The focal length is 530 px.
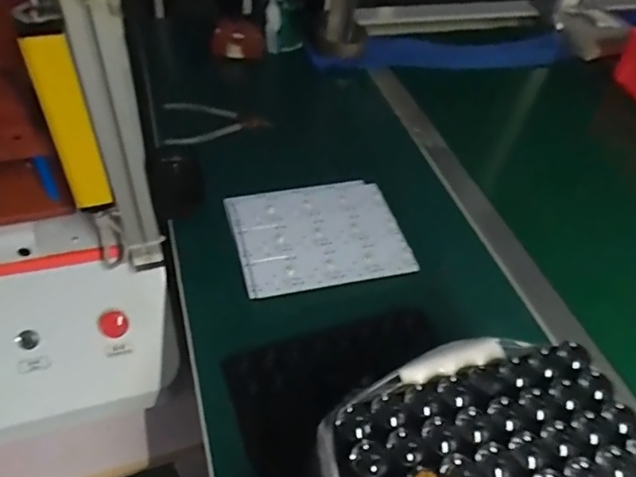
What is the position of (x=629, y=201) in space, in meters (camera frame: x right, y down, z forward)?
(0.501, -0.059, 0.853)

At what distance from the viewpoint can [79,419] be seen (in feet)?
1.97

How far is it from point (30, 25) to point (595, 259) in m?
0.87

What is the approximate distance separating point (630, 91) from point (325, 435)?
782 millimetres

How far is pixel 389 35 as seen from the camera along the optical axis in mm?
890

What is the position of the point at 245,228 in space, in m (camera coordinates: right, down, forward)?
(-0.079, -0.011, 0.579)

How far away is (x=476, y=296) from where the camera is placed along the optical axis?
546mm

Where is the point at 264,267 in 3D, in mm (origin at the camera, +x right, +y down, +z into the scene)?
(-56, 30, 549)

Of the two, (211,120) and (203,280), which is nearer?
(203,280)

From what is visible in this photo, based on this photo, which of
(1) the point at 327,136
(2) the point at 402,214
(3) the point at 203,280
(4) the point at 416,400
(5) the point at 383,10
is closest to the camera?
(4) the point at 416,400

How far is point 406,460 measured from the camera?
0.31 metres

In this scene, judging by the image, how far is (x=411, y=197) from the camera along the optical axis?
633mm

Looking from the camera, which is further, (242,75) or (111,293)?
(242,75)

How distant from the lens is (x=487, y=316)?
52.8 cm

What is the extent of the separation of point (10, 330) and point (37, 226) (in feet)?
0.37

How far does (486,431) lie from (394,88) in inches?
25.06

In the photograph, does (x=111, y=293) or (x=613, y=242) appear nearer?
(x=111, y=293)

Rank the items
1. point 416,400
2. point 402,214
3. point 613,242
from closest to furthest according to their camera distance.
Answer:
point 416,400 < point 402,214 < point 613,242

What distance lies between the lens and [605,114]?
3.004 feet

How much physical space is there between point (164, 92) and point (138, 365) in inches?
14.78

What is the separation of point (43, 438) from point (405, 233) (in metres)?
0.53

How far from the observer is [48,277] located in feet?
1.85

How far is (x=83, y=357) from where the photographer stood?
582mm
